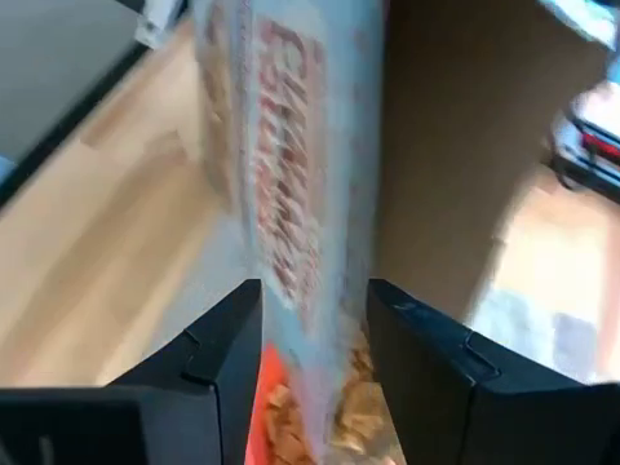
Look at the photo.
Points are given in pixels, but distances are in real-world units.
Straight-line distance, pixel (142, 304) to pixel (478, 309): 29.4 cm.
The range from the camera to pixel (169, 358) is 6.4 cm.
Pixel (145, 75) appears at a camera distance of 40.8 cm.
Between pixel (231, 336) and pixel (478, 309), the one lying at greater depth is pixel (478, 309).
The camera sees pixel (503, 323) at a depth of 39.1 cm.
The extra depth of pixel (612, 266) over pixel (142, 304) is 12.0 cm.
The Euclidean distance from pixel (612, 266) to pixel (145, 75) measures 51.4 cm.
